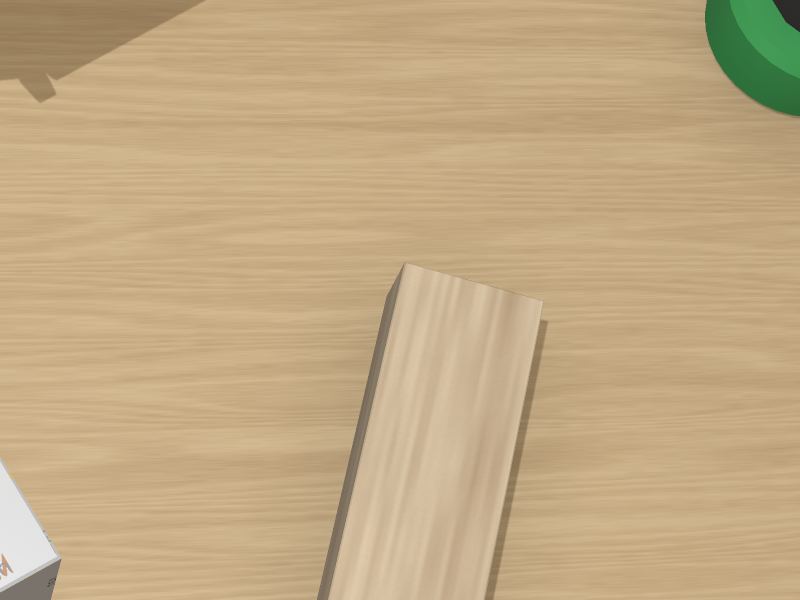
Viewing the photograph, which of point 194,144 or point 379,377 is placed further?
point 194,144

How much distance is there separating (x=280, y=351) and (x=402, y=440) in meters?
0.065

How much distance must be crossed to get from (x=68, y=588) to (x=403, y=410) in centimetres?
12.8

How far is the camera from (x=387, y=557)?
77.9 cm

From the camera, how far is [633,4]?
91.9cm

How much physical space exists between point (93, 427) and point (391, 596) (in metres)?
0.122

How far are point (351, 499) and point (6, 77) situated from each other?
206 mm

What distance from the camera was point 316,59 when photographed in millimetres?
881

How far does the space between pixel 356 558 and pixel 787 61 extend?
260mm

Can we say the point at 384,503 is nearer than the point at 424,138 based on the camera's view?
Yes

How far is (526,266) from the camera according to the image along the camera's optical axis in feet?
2.844

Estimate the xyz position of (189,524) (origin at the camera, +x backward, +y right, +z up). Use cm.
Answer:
(-80.4, -7.2, -7.7)

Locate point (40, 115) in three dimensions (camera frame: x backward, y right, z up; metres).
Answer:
(-0.850, -0.130, 0.067)

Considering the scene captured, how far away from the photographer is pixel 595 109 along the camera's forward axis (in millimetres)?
898

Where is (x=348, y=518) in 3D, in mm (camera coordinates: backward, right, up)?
(-781, -17, -73)

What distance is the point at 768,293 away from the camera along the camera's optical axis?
88.3 centimetres

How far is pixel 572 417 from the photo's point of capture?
0.848 m

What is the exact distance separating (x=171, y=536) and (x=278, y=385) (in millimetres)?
68

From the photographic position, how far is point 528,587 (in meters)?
0.820

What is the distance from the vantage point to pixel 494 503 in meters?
0.794

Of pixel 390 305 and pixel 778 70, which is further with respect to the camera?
pixel 778 70
